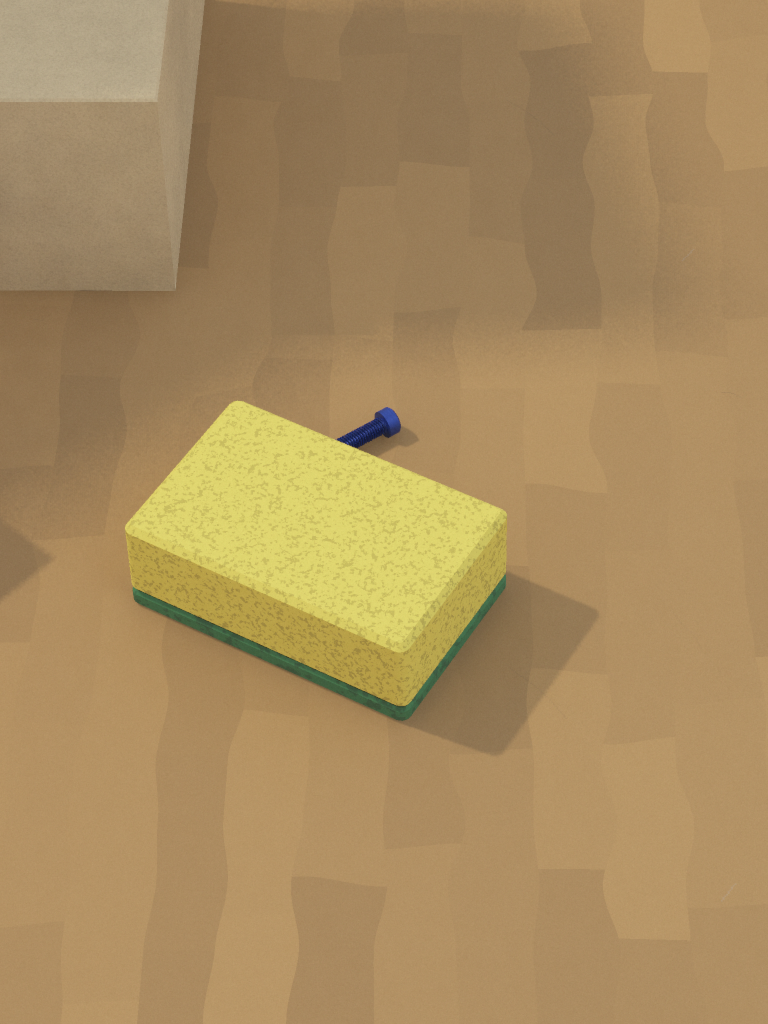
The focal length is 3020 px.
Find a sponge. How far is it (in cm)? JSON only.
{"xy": [318, 558], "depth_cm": 90.3}
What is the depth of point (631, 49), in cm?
111.6
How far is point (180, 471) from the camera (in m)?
0.928
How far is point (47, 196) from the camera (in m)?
1.001
